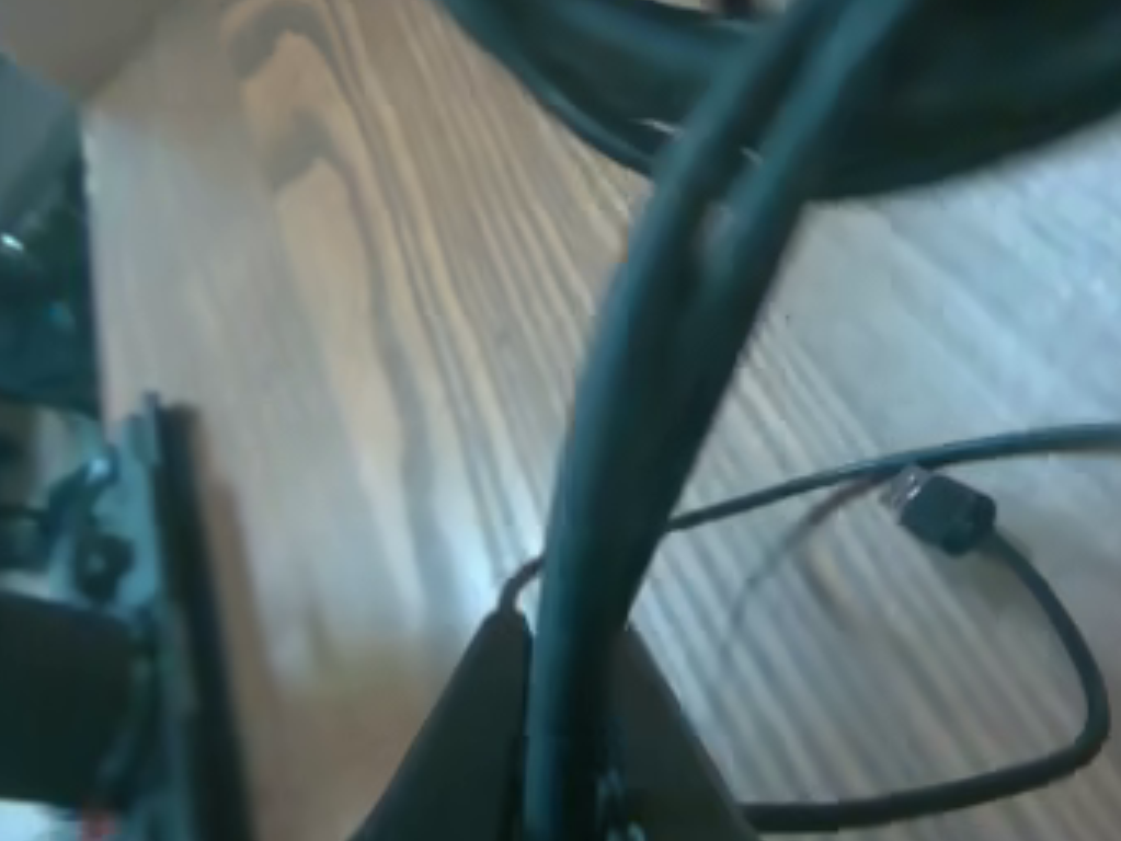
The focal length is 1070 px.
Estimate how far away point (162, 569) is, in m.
0.387
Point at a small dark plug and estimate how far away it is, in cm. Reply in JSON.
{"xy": [945, 507], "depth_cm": 23.1}
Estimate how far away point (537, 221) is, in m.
0.376
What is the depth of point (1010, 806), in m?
0.202
